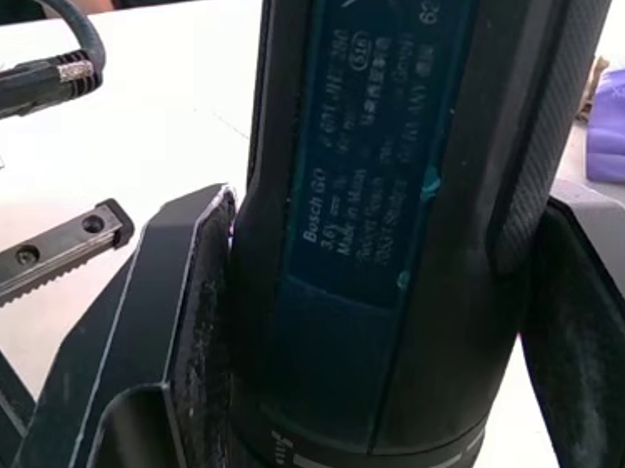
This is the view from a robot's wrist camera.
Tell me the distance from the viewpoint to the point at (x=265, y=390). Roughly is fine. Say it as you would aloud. eight centimetres
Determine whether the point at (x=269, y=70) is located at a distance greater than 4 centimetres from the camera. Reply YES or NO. YES
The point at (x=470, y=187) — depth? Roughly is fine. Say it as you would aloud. seven centimetres
